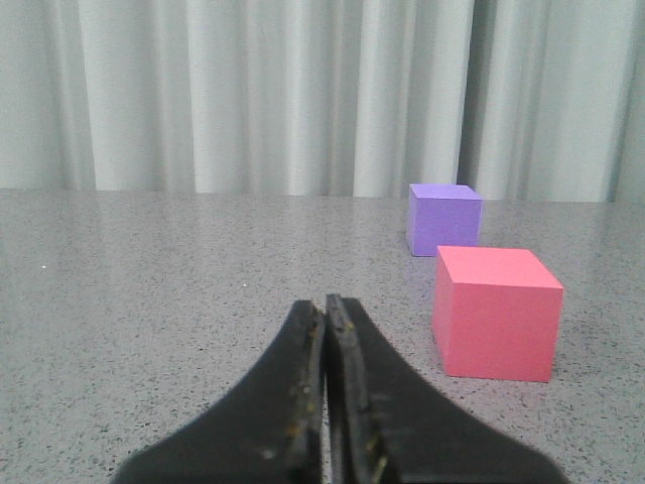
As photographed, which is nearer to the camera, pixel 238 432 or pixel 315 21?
pixel 238 432

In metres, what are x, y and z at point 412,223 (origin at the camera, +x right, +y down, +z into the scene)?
(0.088, 0.004, 0.488)

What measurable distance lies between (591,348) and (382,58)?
18.26 inches

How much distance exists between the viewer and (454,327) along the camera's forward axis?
28.5cm

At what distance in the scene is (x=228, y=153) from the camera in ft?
2.353

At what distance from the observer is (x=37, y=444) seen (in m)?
0.235

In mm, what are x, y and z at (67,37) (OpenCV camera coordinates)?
(-356, -252, 692)

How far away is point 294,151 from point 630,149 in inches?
19.01

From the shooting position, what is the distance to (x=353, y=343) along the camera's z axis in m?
0.094

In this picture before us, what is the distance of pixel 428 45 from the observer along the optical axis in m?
0.674

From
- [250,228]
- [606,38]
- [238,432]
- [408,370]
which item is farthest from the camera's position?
[606,38]

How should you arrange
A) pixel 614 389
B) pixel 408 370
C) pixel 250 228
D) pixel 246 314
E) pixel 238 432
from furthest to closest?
pixel 250 228 > pixel 246 314 > pixel 614 389 > pixel 408 370 > pixel 238 432

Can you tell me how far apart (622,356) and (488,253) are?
0.350 feet

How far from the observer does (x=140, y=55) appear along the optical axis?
0.699 m

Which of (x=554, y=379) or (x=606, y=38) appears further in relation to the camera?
(x=606, y=38)

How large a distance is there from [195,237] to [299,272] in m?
0.149

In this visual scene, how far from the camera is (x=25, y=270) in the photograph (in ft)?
1.428

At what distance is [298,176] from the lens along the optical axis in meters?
0.711

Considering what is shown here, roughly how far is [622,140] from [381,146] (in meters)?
0.338

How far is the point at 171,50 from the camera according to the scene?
700 millimetres

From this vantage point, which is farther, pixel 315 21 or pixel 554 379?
pixel 315 21

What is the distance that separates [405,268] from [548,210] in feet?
1.017

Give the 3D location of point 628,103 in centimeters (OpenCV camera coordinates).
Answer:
(42.0, -16.0, 68.7)
